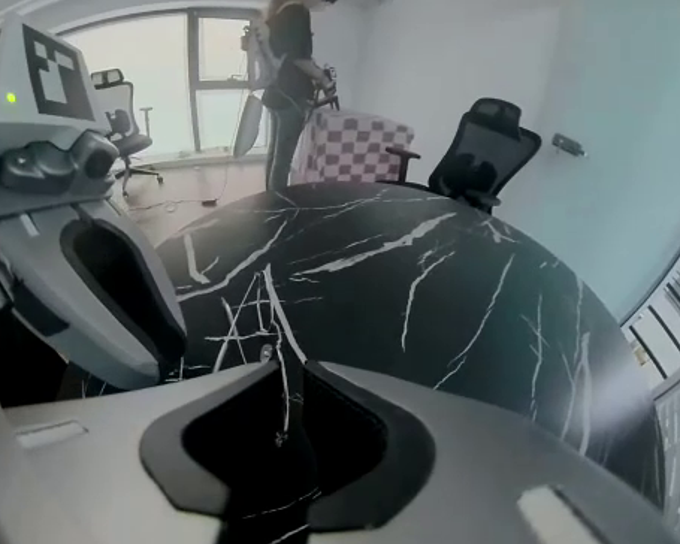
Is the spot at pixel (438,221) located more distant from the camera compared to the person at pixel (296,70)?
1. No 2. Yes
1
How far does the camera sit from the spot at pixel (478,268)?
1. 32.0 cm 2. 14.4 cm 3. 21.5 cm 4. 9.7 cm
1
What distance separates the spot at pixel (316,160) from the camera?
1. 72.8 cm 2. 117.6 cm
2
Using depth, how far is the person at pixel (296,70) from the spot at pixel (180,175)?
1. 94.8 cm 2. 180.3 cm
2
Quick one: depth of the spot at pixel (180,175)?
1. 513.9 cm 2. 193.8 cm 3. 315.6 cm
2
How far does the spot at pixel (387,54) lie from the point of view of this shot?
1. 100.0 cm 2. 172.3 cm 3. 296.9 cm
2
